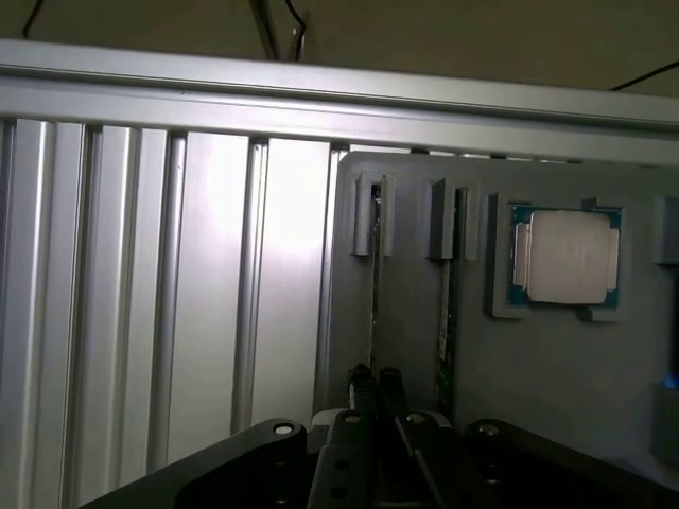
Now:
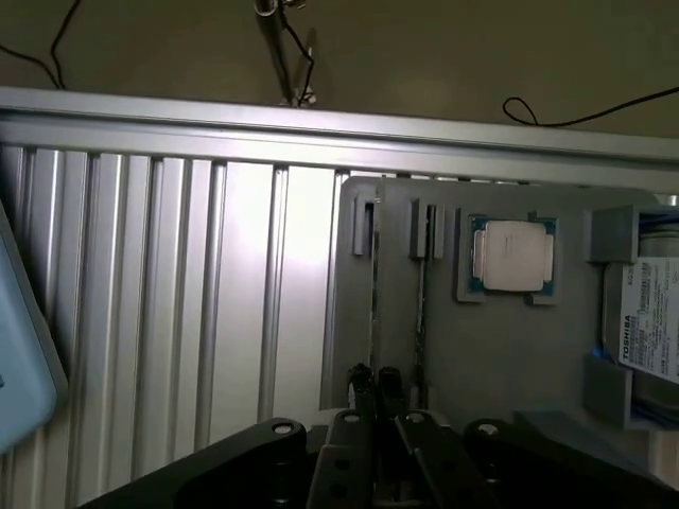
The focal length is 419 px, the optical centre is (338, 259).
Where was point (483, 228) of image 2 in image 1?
[527, 220]
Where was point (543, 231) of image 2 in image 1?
[607, 225]
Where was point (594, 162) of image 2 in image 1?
[663, 137]
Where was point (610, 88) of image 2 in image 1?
[618, 80]
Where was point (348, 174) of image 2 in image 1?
[347, 149]
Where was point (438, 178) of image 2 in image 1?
[465, 155]
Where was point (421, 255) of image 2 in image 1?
[448, 255]
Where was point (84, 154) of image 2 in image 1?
out of view
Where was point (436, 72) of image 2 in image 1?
[436, 61]
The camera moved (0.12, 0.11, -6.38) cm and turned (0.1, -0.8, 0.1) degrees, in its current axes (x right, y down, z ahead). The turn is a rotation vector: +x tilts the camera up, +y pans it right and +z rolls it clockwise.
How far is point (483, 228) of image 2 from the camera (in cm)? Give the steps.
Match in image 1: (527, 220)
Lens distortion: small
With the camera's turn undone = (527, 220) rotated by (-0.1, 0.8, -0.1) degrees = (534, 220)
Shift in x = 534 − 483 = 51 px
Pixels from centre = 534 − 338 = 196 px
Depth = (focal length × move right − pixels from centre × move ahead) ÷ shift = (419 × 0.12 − 196 × (-6.38)) ÷ 51 = (50.28 − (-1250.48)) ÷ 51 = 1300.76 ÷ 51 = 25.5 cm
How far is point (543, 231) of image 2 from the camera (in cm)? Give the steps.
Match in image 1: (607, 225)
Lens distortion: small
With the camera's turn undone = (607, 225) rotated by (-0.1, 0.8, -0.1) degrees = (615, 225)
Shift in x = 615 − 543 = 72 px
Pixels from centre = 615 − 338 = 277 px
Depth = (focal length × move right − pixels from centre × move ahead) ÷ shift = (419 × 0.12 − 277 × (-6.38)) ÷ 72 = (50.28 − (-1767.26)) ÷ 72 = 1817.54 ÷ 72 = 25.2 cm
